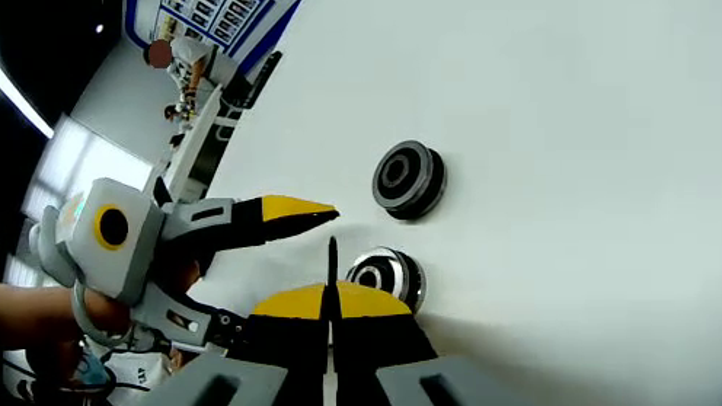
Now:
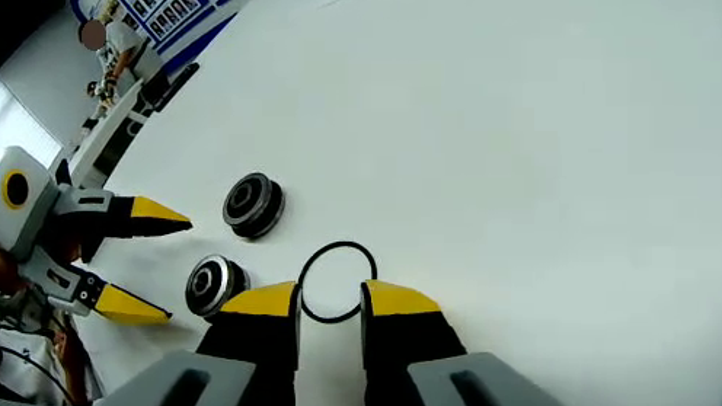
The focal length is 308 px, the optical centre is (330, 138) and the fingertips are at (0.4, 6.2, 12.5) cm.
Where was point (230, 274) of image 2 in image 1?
[404, 268]
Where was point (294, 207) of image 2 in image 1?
[459, 175]
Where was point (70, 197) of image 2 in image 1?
[179, 216]
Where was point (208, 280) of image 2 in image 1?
[377, 280]
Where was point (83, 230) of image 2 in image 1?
[203, 250]
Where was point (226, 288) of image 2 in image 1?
[402, 286]
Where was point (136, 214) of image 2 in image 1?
[268, 217]
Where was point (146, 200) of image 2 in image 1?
[277, 197]
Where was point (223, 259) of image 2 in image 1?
[390, 251]
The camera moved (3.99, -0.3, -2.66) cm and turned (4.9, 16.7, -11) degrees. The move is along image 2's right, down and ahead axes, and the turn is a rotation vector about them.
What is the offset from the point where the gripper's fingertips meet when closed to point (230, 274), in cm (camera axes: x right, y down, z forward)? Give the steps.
Match in image 1: (404, 268)
Lens distortion: too large to triangulate
Depth ≈ 15.6 cm
Right of the camera ≈ -5.6 cm
Down from the camera ≈ 7.7 cm
From the fingertips = (right, down, depth) - fingertips = (-5.6, 7.7, 15.6) - (0.4, 6.2, 12.5) = (-6.0, 1.5, 3.1) cm
Would the fingertips close on that exact spot? no
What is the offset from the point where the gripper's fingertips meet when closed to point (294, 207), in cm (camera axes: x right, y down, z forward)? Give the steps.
Match in image 1: (459, 175)
Lens distortion: too large to triangulate
Depth ≈ 19.0 cm
Right of the camera = (x - centre x) × depth / focal length = (294 - 330) × 19.0 / 308 = -2.2 cm
Down from the camera = (y - centre y) × depth / focal length = (207 - 138) × 19.0 / 308 = 4.3 cm
From the fingertips = (right, down, depth) - fingertips = (-2.2, 4.3, 19.0) - (0.4, 6.2, 12.5) = (-2.6, -1.9, 6.5) cm
Would the fingertips close on that exact spot? no
